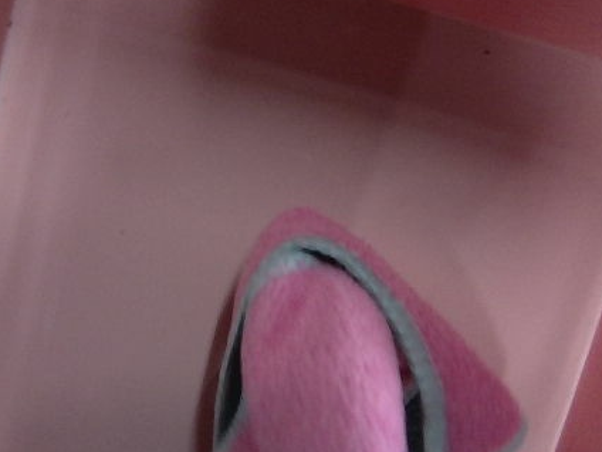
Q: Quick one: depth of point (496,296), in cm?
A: The depth is 23.3 cm.
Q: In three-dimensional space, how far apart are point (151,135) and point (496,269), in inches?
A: Just about 5.0 in.
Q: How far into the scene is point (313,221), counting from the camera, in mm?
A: It's about 221 mm away.
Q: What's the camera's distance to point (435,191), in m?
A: About 0.227 m from the camera.
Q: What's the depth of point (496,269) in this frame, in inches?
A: 9.1 in from the camera.
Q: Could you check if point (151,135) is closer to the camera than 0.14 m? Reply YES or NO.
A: NO
